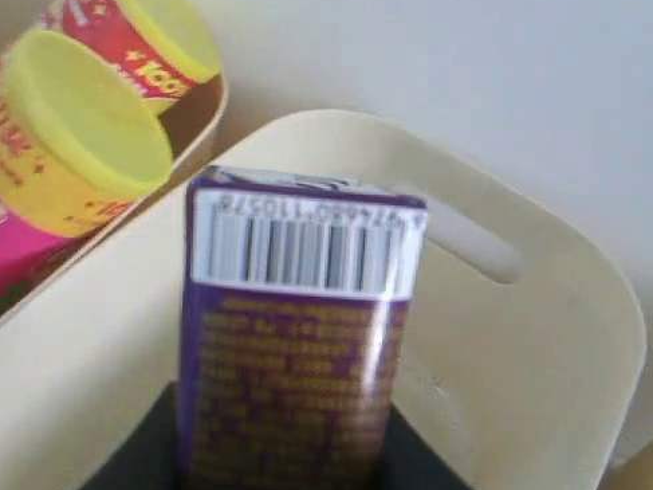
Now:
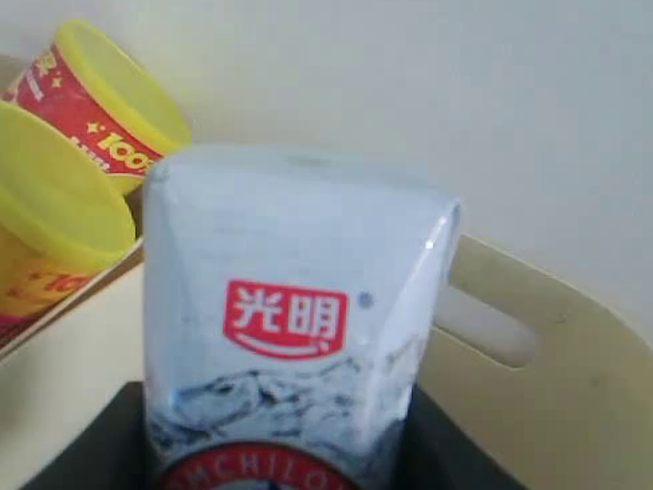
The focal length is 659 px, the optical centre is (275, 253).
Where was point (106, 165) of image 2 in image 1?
[143, 90]
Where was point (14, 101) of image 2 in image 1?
[57, 25]
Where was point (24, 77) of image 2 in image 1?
[67, 0]
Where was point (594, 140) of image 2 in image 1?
[598, 90]
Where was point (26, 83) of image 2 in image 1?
[68, 7]
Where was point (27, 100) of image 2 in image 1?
[70, 23]
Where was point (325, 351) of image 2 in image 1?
moved
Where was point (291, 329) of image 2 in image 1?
moved
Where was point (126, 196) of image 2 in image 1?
[160, 116]
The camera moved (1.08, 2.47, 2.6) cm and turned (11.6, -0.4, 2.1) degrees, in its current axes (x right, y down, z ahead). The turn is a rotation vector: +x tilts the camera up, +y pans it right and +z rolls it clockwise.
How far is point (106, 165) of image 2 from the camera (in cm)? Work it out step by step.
Match in image 1: (143, 90)
Lens distortion: small
With the camera's turn undone = (143, 90) rotated by (-11.6, 0.4, -2.1) degrees = (148, 231)
Disparity in y = 231 - 165 = 66 px
Pixels from centre = 231 - 253 = -22 px
Depth = (focal length · move down - pixels from centre · move ahead) / disparity = (659 · 2.47 - (-22) · 2.6) / 66 = (1627.73 - (-57.2)) / 66 = 1684.93 / 66 = 25.5 cm
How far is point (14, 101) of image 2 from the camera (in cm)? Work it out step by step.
Match in image 1: (57, 25)
Lens distortion: small
With the camera's turn undone = (57, 25) rotated by (-11.6, 0.4, -2.1) degrees = (66, 174)
Disparity in y = 174 - 101 = 73 px
Pixels from centre = 174 - 253 = -79 px
Depth = (focal length · move down - pixels from centre · move ahead) / disparity = (659 · 2.47 - (-79) · 2.6) / 73 = (1627.73 - (-205.4)) / 73 = 1833.13 / 73 = 25.1 cm
